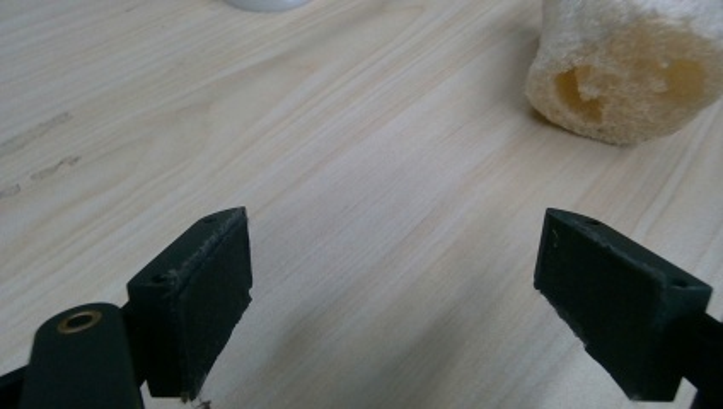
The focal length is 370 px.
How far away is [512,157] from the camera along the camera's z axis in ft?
0.528

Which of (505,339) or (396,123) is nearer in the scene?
(505,339)

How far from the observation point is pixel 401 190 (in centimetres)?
15.1

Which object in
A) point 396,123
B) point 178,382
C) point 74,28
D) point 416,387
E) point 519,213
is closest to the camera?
point 178,382

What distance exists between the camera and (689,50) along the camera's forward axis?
0.117 meters

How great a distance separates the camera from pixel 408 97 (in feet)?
0.580

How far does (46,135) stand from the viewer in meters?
0.160

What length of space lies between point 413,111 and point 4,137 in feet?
0.589

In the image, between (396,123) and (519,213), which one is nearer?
(519,213)

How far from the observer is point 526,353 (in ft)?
0.400

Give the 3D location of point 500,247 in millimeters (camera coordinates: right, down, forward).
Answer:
(53, 16, 140)

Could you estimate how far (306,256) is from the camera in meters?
0.137

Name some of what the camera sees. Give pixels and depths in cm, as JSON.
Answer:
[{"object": "loofah sponge", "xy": [626, 72], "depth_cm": 13.0}]

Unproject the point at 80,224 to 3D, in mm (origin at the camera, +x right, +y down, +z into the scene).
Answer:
(-107, 7, 140)

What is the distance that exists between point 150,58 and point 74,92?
0.038 meters

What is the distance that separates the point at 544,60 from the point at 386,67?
75 mm

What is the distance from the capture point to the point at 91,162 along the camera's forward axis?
154mm

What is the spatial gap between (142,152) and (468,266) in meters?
0.142
